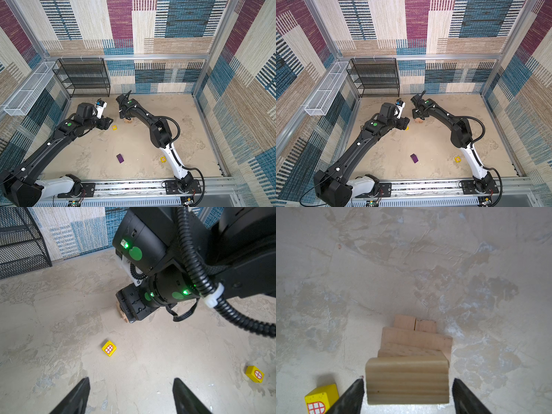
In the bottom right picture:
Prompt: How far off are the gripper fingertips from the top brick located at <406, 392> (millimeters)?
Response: 4 millimetres

